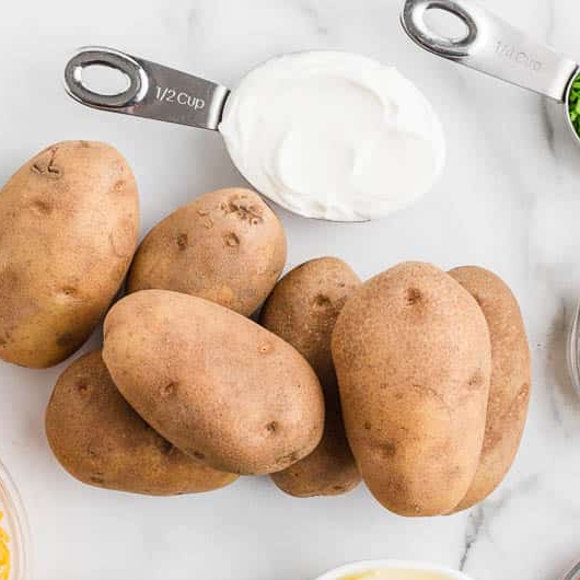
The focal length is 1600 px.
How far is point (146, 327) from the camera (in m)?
0.59
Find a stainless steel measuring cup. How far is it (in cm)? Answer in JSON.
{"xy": [294, 109], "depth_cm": 66.2}
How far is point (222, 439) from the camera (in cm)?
59.9
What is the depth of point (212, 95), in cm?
66.5
